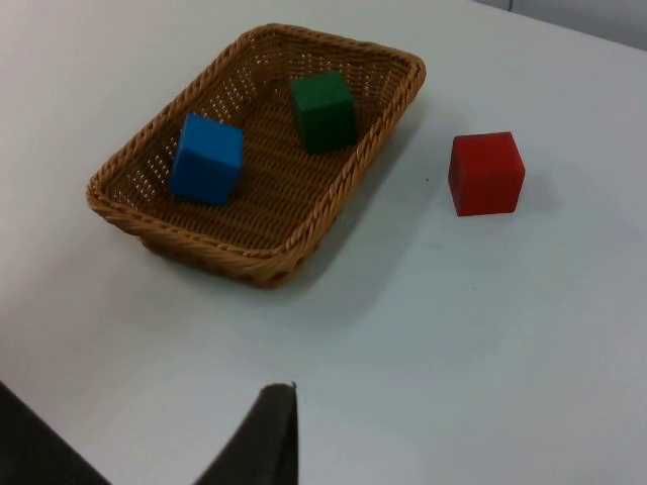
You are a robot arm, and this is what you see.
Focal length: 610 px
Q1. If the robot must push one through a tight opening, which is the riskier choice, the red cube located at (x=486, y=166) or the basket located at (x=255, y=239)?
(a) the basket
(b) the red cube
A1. a

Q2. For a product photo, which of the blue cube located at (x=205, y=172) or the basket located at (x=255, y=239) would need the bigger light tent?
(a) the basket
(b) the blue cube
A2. a

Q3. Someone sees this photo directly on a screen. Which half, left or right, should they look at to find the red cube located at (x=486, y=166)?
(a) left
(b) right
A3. b

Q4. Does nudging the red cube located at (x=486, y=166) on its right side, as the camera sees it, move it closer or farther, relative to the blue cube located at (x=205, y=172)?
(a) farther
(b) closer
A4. b

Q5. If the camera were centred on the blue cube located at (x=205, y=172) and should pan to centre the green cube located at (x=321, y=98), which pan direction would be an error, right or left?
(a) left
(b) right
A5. a

